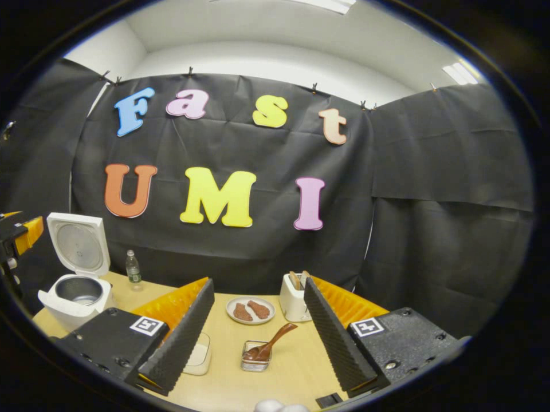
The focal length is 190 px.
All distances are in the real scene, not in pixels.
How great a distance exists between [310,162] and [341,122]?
0.477 meters

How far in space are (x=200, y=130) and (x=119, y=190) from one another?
0.550m

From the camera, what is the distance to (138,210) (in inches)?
28.38

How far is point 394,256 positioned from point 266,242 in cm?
74.8

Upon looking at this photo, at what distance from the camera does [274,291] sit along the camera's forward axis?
952 mm

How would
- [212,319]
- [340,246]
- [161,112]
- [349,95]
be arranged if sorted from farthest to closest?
1. [349,95]
2. [340,246]
3. [161,112]
4. [212,319]

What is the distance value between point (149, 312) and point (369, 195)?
128.3 cm

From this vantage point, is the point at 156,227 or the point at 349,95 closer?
the point at 156,227

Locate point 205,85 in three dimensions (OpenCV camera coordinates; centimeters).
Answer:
(-39.6, -83.1, 82.6)

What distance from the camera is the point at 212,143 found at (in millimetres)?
858

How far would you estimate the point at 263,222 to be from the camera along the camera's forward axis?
94.9 centimetres

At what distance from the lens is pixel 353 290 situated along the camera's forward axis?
3.538 ft

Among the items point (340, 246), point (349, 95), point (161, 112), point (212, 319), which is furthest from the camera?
point (349, 95)

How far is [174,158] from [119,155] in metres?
0.332

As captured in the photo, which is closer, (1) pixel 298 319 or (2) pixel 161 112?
(1) pixel 298 319

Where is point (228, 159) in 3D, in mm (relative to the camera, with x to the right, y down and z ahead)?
(-234, -271, 892)

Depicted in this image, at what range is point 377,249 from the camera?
3.269ft

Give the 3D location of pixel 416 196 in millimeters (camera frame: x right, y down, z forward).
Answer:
(791, -64, 805)

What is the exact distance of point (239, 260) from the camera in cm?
88.6

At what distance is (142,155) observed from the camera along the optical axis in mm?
724

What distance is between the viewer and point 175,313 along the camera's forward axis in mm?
79

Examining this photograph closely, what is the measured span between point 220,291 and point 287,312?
0.430m
